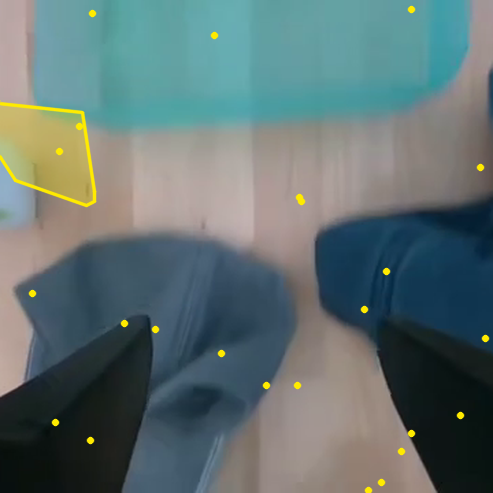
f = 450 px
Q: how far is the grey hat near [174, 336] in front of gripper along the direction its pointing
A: 181 mm.
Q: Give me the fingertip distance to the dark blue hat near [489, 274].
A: 164 mm.
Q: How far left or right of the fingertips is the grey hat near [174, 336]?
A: Left by 42 mm.
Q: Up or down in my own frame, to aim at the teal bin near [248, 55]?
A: Up.
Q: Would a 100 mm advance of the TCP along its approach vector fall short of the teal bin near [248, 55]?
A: Yes.
